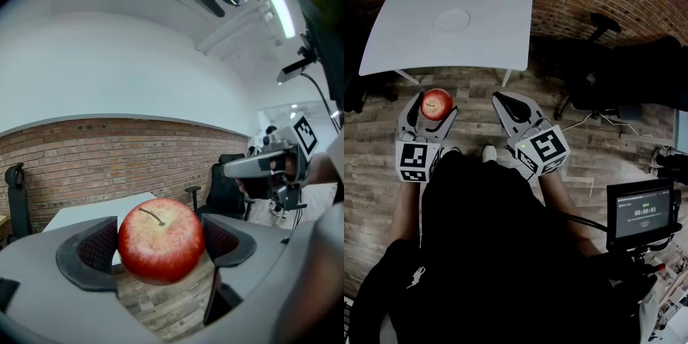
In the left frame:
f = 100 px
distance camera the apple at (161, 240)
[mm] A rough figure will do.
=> The scene depth at the apple at (161, 240) is 68 mm.
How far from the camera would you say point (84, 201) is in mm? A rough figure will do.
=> From the lens, point (84, 201) is about 616 mm away.
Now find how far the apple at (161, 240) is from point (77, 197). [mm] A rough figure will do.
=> The real-world distance between point (77, 197) and the apple at (161, 240) is approximately 895 mm.
